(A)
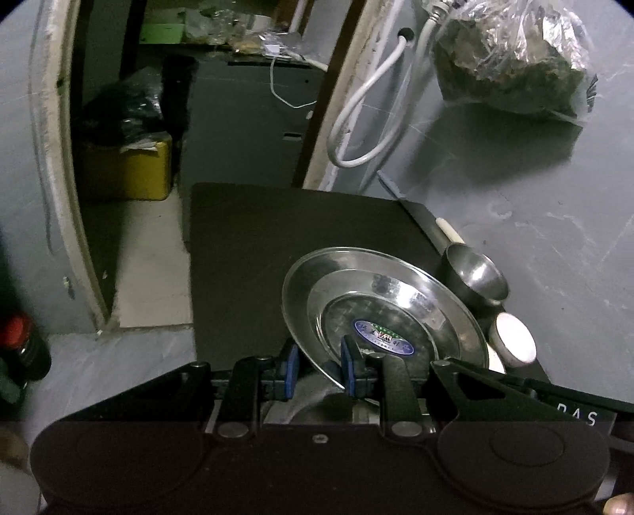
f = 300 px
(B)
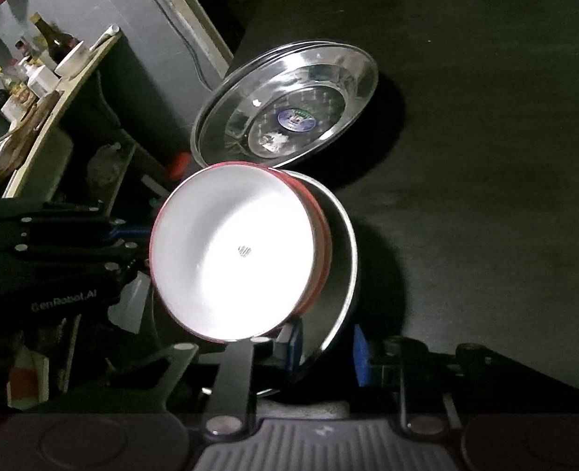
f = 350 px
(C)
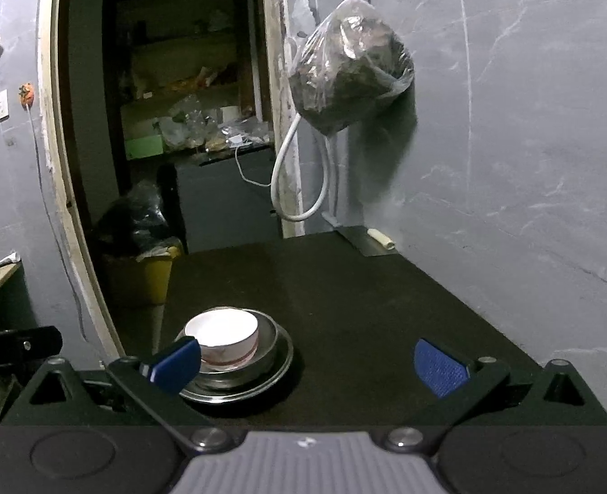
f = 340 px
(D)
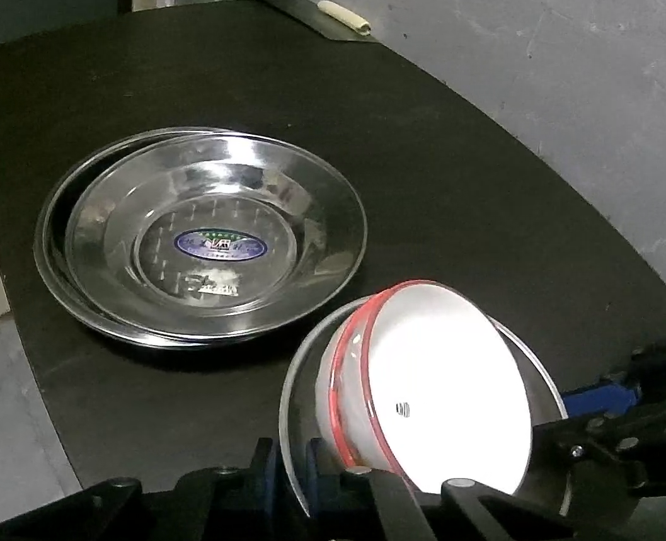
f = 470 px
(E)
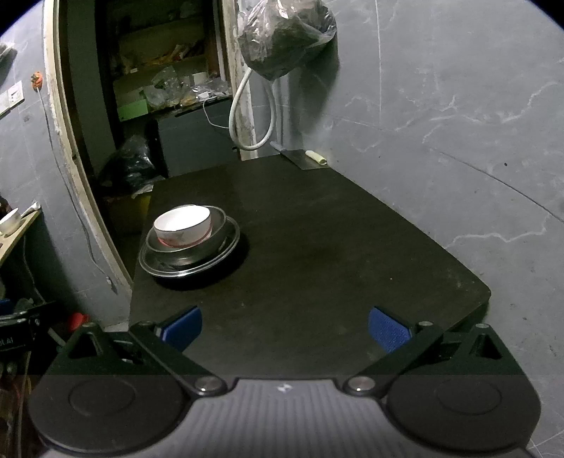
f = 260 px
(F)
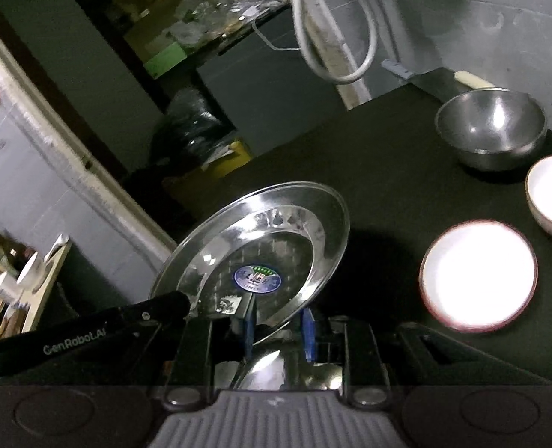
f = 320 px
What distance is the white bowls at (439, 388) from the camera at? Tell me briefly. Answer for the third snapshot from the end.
I'd say 0.172 m.
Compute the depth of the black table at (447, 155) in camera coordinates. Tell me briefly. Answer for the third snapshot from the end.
The camera is 0.403 m from the black table at (447, 155).
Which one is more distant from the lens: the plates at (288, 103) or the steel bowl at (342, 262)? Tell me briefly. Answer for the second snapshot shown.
My answer is the plates.
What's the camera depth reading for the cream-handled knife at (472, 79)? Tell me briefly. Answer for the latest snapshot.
It's roughly 0.357 m from the lens.
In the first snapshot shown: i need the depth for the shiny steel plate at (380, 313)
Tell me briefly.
Depth: 0.230 m.
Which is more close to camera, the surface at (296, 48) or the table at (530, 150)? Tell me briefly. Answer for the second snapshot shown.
The table at (530, 150), by the look of it.
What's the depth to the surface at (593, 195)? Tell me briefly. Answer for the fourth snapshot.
Depth: 0.433 m.
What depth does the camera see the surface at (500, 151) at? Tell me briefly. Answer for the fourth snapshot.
0.441 m.
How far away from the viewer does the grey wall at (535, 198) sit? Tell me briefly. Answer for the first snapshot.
The grey wall at (535, 198) sits about 0.386 m away.
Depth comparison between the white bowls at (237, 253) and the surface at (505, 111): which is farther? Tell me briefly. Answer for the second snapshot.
The surface at (505, 111), it's more distant.
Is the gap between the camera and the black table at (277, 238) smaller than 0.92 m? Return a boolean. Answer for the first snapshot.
True
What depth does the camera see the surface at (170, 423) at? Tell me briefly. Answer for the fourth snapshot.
Around 0.193 m.
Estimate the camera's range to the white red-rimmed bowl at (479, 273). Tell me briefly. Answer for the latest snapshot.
I'd say 0.187 m.
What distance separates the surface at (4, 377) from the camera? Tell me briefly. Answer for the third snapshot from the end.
The camera is 0.872 m from the surface at (4, 377).
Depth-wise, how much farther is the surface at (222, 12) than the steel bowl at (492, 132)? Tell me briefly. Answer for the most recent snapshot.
Roughly 1.303 m.
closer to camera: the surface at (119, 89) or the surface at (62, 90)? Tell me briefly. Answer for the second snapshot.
Pretty sure it's the surface at (62, 90).
